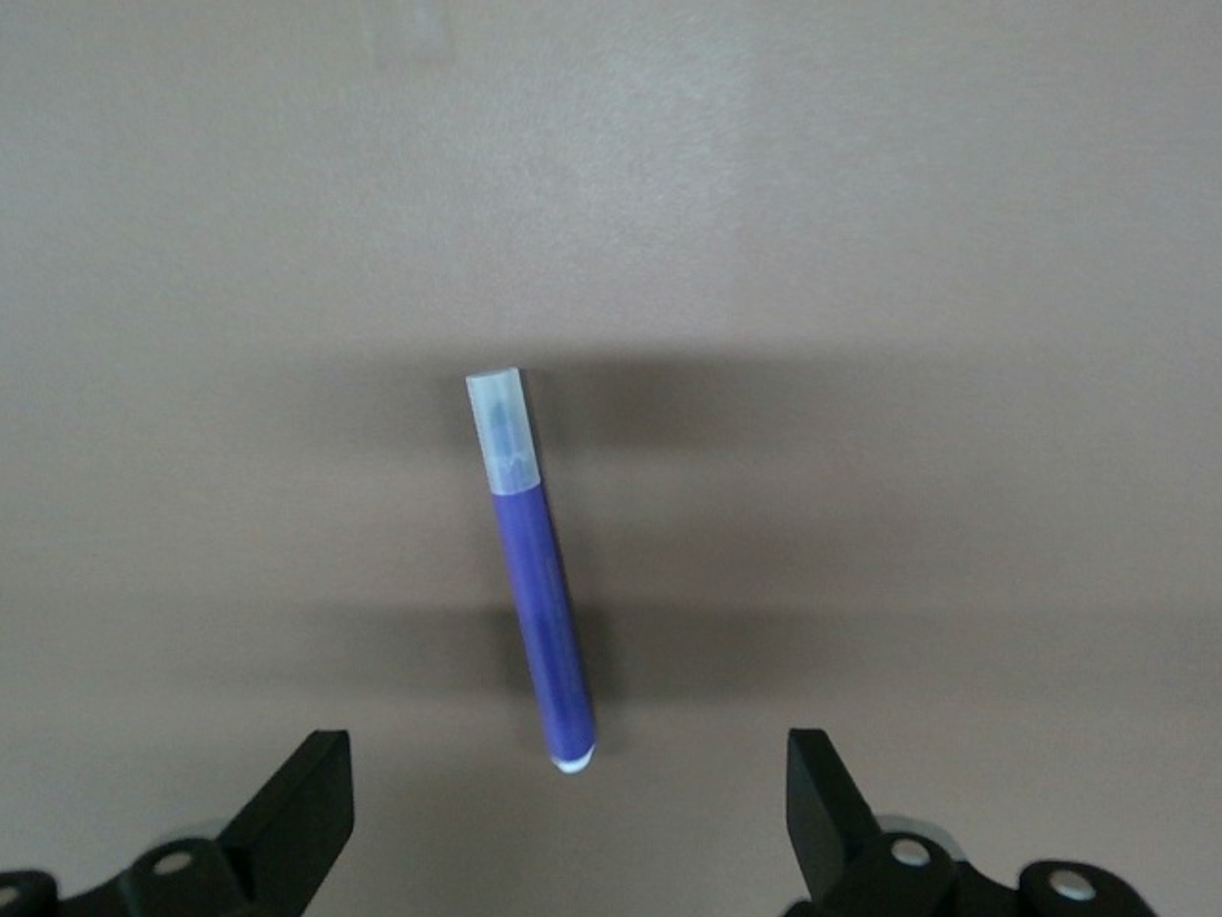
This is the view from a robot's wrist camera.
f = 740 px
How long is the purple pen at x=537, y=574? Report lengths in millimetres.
128 mm, roughly.
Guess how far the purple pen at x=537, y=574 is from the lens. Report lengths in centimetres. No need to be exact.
The purple pen at x=537, y=574 sits about 22 cm away.
